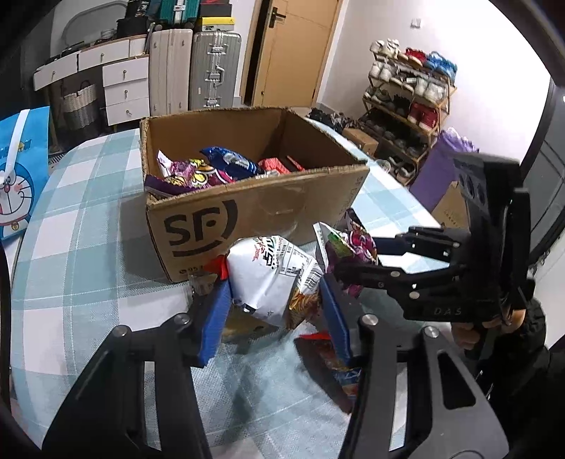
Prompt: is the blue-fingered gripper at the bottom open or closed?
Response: partly open, around a packet

Prompt: Compare point 261,193 with point 330,49: which one is closer to the camera?
Response: point 261,193

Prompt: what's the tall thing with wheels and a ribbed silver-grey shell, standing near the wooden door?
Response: it's a hard-shell suitcase.

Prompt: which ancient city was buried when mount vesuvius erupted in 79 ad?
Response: pompeii

Prompt: I'm trying to figure out if the open cardboard box seen at 268,208 or the shoe rack seen at 406,106 is closer to the camera. Which?
Response: the open cardboard box

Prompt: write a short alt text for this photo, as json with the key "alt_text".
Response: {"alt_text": "a robot gripper at a shiny white packet on a checked table, in front of a cardboard box of snack-like packets, with a second black gripper on the right"}

